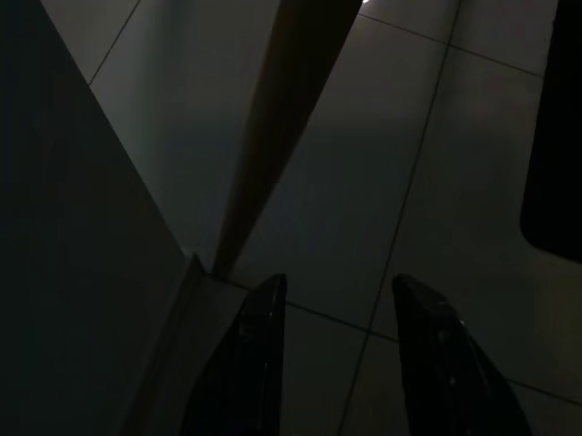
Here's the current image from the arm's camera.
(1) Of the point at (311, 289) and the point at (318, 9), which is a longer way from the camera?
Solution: point at (311, 289)
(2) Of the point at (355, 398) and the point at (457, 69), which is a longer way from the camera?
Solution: point at (457, 69)
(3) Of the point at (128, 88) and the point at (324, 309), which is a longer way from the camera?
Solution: point at (128, 88)
